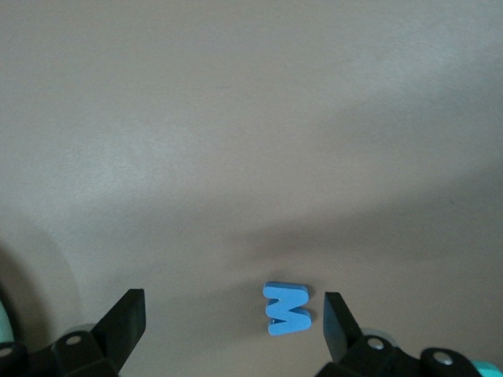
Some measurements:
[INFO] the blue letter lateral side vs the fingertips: Right.
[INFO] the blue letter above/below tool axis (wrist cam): Down by 2.6 cm.
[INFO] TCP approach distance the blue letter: 5.0 cm.
